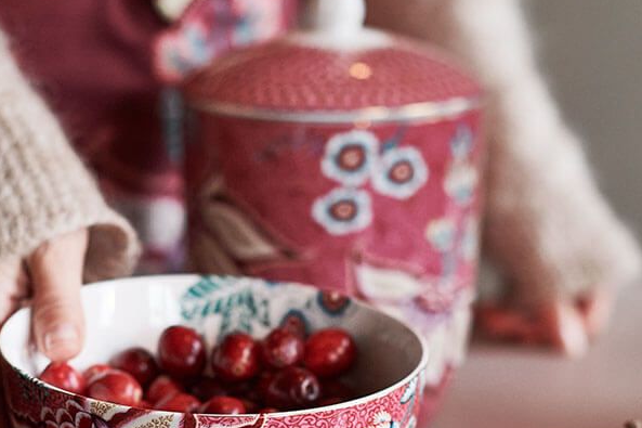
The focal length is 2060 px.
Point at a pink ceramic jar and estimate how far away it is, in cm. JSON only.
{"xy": [341, 170], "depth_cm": 87.9}
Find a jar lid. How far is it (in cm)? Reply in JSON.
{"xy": [335, 68], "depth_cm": 88.0}
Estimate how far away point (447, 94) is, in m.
0.890
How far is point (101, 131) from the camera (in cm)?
106.7
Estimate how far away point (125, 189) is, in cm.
107.8
